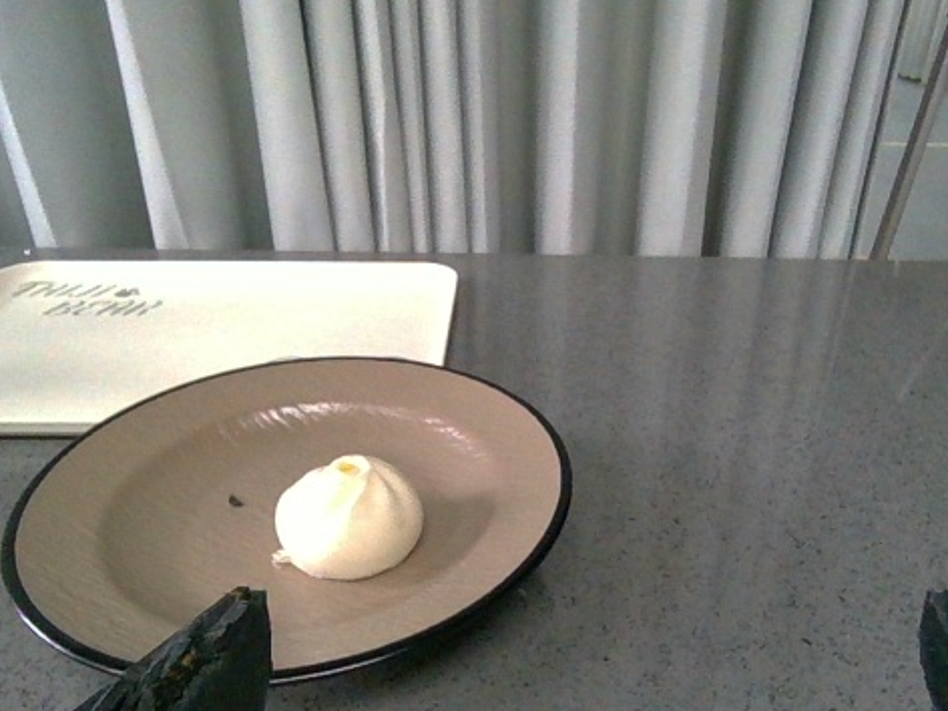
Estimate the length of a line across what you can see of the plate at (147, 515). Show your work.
True size ≈ 21.1 cm
Opposite edges: (5, 572), (568, 470)
Apparent size = √((568 - 5)² + (572 - 470)²) = 572 px
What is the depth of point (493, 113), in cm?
68.0
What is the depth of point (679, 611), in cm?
33.3
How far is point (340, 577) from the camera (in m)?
0.32
